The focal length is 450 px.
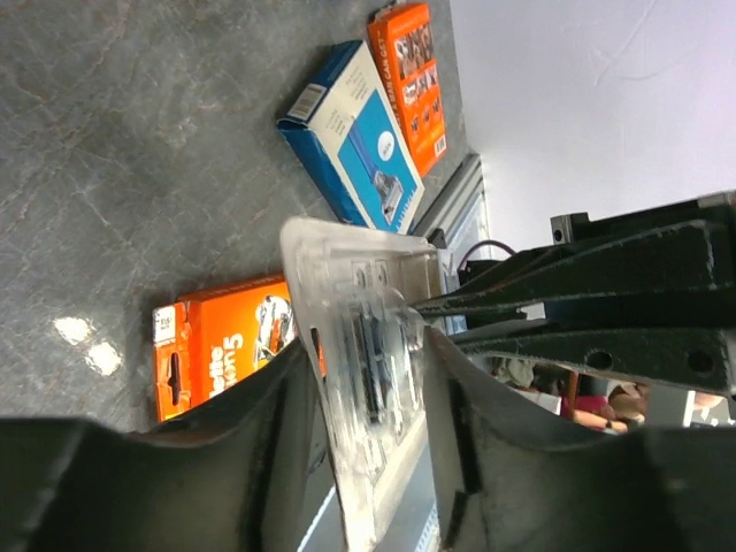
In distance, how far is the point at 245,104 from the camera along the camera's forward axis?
1.073ft

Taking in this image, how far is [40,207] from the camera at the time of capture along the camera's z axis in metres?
0.223

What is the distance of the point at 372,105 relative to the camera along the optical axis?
16.41 inches

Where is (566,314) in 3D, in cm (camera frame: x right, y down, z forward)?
(8.8, 1.7, 20.5)

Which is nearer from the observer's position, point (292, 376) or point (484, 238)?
point (292, 376)

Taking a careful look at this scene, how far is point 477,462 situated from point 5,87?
10.18 inches

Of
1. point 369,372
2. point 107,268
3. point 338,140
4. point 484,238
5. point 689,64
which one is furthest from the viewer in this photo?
point 484,238

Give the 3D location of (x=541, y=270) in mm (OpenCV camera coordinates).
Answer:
(65, -3, 175)

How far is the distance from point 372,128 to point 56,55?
10.15 inches

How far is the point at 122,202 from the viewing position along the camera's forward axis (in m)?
0.258

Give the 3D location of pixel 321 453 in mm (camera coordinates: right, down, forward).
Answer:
(-55, 183, 467)

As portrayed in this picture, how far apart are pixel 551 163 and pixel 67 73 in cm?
69.0

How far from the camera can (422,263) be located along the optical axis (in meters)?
0.239

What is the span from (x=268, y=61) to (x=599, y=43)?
485 mm

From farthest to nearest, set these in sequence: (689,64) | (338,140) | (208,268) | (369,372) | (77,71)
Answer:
(689,64)
(338,140)
(208,268)
(77,71)
(369,372)

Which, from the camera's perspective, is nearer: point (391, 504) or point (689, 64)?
point (391, 504)

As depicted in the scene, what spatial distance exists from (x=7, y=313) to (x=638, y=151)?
30.02 inches

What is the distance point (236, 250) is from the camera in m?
0.337

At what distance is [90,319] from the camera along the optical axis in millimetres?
251

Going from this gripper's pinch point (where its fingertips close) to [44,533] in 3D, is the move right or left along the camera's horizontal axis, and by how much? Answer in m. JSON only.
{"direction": "left", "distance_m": 0.021}

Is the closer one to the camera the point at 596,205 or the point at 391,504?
the point at 391,504

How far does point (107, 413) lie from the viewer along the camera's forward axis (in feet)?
0.872

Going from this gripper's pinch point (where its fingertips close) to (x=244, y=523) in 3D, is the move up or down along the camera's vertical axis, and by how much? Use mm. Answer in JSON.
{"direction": "down", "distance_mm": 19}

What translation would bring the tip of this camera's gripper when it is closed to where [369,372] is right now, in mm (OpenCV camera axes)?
(0, 15, 13)

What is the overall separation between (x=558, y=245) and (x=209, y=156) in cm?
23.5

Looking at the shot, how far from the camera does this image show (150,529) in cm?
4.3

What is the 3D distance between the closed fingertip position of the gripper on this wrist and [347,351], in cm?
0.9
